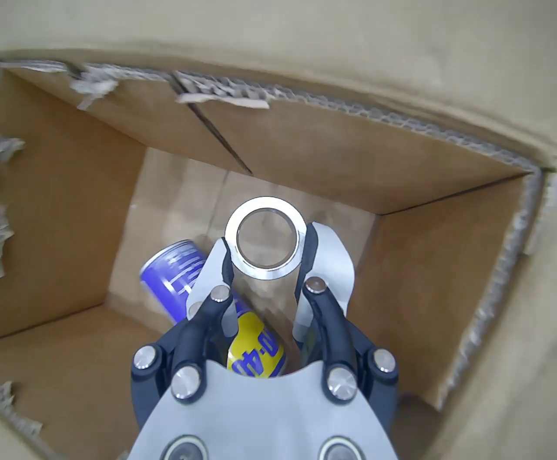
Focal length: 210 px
point [170, 234] / the spray can at [172, 270] distance ... 0.086m
point [102, 15] / point [432, 102] distance ... 0.138m
point [336, 362] / point [100, 333] distance ... 0.286m
